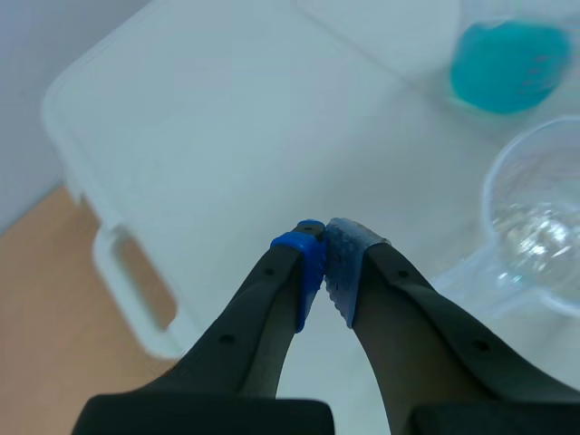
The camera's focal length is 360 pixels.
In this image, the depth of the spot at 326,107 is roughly 30.0 centimeters.
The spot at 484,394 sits 5.5 centimeters from the camera.
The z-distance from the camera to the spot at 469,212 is 24.7 centimeters.
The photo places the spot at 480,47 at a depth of 27.1 centimeters.
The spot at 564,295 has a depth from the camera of 21.8 centimeters.
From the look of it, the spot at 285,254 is 10.3 centimeters from the camera.
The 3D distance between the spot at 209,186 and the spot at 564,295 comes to 26.1 centimeters.
